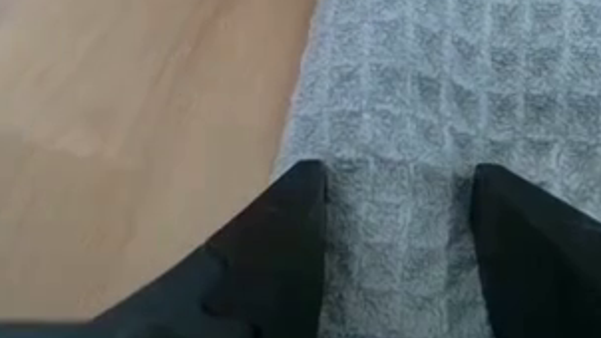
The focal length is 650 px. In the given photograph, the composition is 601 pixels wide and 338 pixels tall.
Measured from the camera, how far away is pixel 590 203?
4.27 inches

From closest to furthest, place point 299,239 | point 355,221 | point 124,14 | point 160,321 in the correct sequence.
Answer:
point 160,321 < point 299,239 < point 355,221 < point 124,14

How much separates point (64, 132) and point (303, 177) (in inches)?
1.92

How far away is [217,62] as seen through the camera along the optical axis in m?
0.127

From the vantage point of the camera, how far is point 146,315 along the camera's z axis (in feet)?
0.208

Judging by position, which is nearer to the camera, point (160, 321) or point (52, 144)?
point (160, 321)

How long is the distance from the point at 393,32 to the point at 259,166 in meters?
0.034

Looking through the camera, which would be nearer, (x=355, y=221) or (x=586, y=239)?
(x=586, y=239)

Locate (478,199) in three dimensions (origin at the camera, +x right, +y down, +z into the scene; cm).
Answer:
(2.8, 0.5, 10.3)

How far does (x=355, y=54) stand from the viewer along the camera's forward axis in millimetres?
114

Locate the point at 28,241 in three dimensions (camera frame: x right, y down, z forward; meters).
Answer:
(-0.046, 0.012, 0.113)

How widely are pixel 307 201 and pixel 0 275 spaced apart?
5.4 cm

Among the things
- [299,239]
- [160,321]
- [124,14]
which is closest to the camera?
[160,321]

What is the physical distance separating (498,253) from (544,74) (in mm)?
38

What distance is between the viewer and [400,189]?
0.350ft

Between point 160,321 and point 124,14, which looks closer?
point 160,321

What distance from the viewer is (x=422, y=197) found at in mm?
107

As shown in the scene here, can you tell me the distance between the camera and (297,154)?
0.365 ft

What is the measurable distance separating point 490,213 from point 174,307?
0.052 metres

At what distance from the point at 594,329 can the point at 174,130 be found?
80mm

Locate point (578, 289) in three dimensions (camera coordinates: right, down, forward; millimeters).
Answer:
(31, 13, 71)

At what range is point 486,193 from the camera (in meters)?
0.099

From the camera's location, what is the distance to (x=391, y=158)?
0.354 feet
